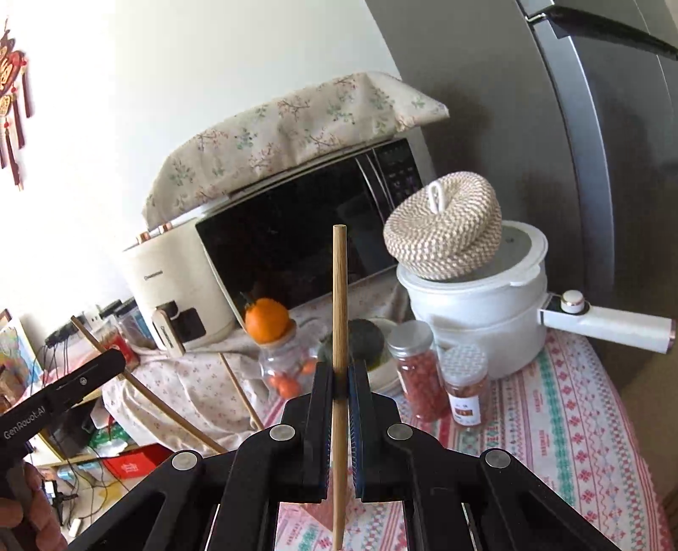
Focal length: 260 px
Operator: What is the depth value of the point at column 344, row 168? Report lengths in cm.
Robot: 56.6 cm
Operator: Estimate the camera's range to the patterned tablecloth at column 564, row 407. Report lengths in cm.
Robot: 32.6 cm
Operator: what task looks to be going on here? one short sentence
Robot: A handheld gripper is picking up or moving a wooden stick, probably a chopstick.
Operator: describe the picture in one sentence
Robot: A black gripper holds a thin wooden stick upright over a table with a patterned cloth, with jars, a white pot topped by a woven basket, a microwave and a fridge behind it.
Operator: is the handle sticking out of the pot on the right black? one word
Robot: White
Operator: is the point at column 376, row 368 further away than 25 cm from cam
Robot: Yes
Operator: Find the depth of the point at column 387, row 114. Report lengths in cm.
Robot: 51.8 cm
